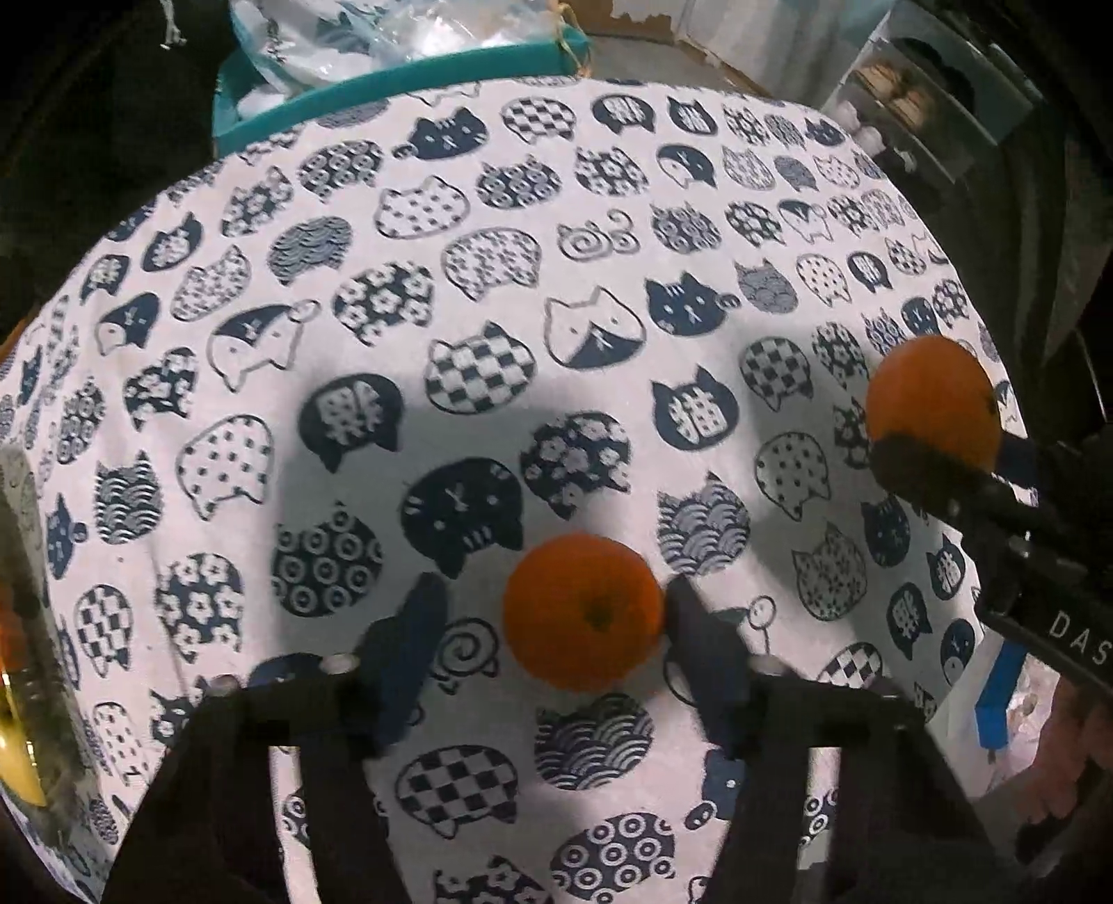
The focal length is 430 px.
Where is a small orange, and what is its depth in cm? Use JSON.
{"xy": [581, 601], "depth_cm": 9.7}
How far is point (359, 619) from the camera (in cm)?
12.0
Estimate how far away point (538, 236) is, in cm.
16.6
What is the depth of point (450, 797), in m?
0.106
